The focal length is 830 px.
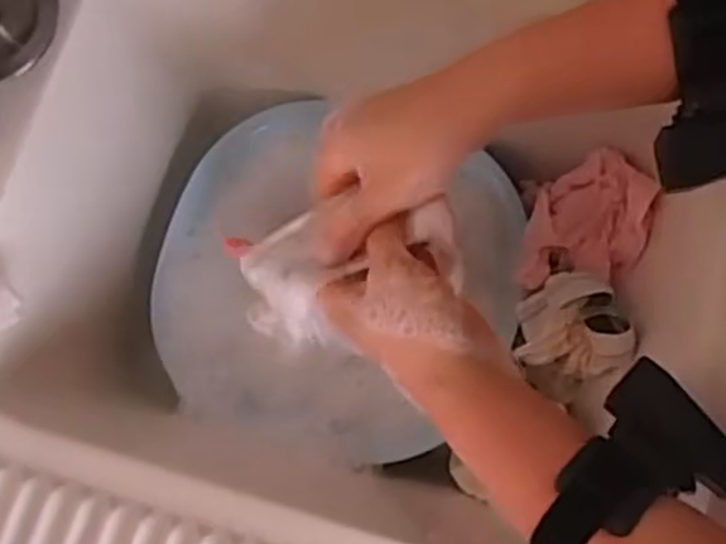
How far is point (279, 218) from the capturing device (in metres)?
0.571

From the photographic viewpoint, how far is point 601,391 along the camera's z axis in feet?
1.689

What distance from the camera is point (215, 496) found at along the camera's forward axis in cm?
43.0

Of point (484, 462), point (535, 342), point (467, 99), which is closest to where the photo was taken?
point (484, 462)

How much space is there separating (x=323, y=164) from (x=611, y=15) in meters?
0.158

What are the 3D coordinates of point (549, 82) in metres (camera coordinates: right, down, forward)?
(0.089, -0.089, 0.393)

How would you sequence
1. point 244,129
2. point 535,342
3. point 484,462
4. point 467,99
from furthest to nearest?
point 244,129
point 535,342
point 467,99
point 484,462

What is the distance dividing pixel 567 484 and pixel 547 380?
0.215 meters

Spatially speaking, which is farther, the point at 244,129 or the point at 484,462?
the point at 244,129

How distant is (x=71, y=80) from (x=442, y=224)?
268mm

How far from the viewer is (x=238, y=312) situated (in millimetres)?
557

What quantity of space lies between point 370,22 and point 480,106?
0.419 feet

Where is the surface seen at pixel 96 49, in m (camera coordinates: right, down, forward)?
(-0.166, -0.139, 0.538)

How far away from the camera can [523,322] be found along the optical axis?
52.7 cm

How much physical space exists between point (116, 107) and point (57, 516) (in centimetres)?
27.3

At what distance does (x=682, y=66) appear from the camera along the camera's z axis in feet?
1.220

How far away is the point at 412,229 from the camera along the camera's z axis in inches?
16.93

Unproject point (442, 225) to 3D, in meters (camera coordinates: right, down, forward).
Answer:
(0.042, -0.024, 0.431)

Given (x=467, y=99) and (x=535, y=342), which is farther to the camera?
(x=535, y=342)

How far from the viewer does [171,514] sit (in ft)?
1.402

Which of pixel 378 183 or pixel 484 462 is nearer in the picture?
pixel 484 462

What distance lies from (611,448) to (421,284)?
0.115 metres

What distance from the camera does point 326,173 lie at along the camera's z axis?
441 millimetres
